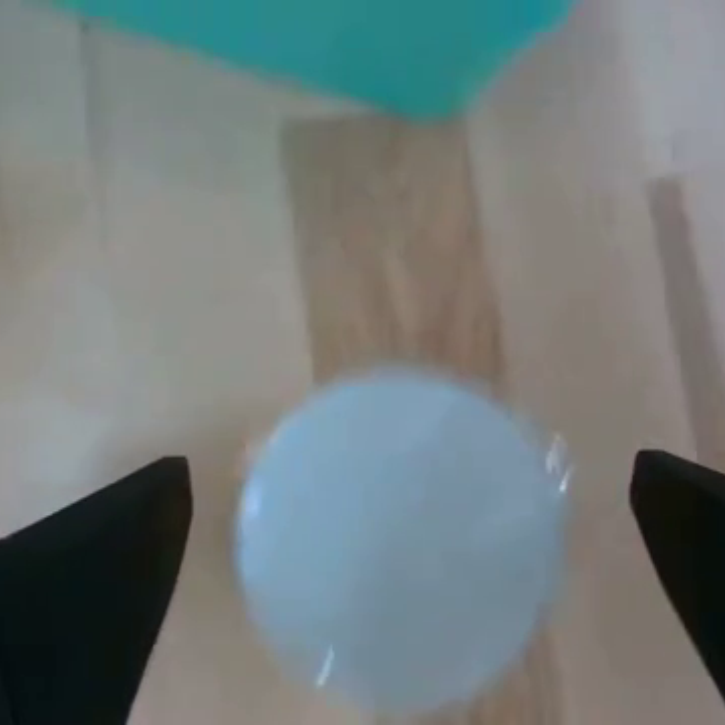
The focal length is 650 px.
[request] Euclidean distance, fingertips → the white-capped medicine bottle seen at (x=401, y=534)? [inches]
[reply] 0.4 in
